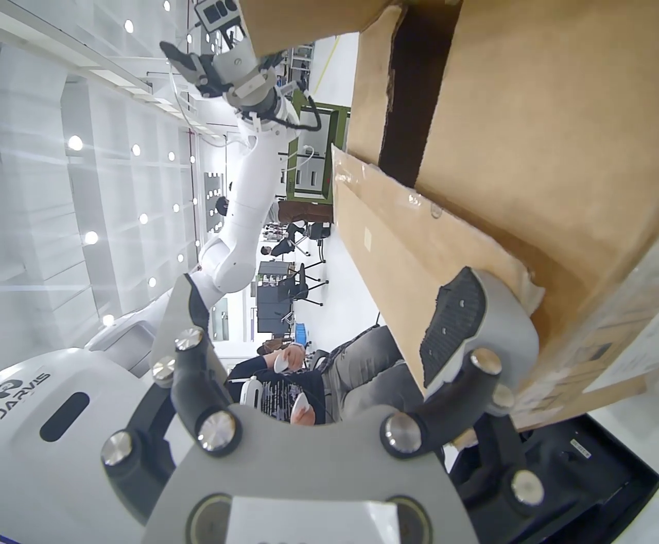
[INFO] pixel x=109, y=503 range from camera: 9.7 inches
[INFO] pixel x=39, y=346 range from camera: 140.0 inches
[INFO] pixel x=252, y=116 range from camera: 13.5 inches
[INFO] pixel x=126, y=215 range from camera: 192.2 inches
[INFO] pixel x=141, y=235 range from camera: 208.4 inches
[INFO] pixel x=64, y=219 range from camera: 152.3 inches
